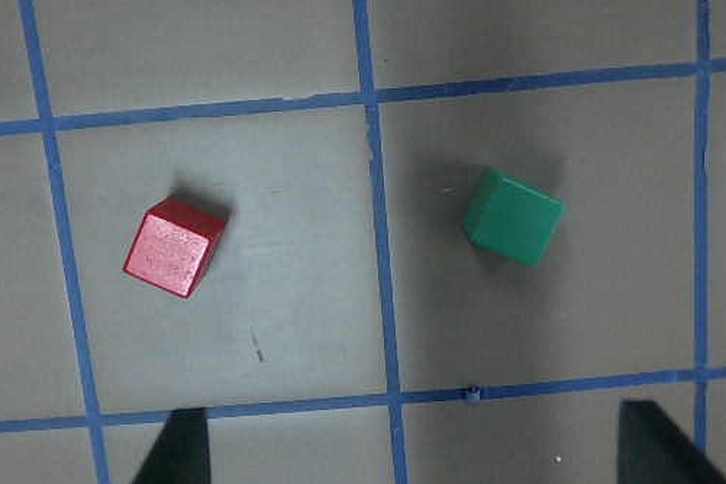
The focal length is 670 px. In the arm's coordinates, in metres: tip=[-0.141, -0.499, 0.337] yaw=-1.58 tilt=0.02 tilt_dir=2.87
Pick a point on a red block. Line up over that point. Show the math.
Red block: pixel (176, 241)
Spot straight below the gripper: (378, 192)
Gap right in the image ≈ -0.140 m
Gap up in the image ≈ -0.023 m
Image right, in the arm's axes = (cos(yaw), sin(yaw)) = (cos(-1.58), sin(-1.58)) = (-0.009, -1.000)
Image up, in the arm's axes = (-sin(yaw), cos(yaw)) = (1.000, -0.009)
Move = gap right · image right + gap up · image up = -0.140 · (-0.009, -1.000) + (-0.023) · (1.000, -0.009) = (-0.022, 0.140) m
New position = tip + move = (-0.141, -0.499) + (-0.022, 0.140) = (-0.163, -0.359) m
Length of the move = √((-0.022)² + 0.140²) = 0.142 m
Lined up to begin with (within 0.02 m)? 0.142 ≥ 0.02, so no
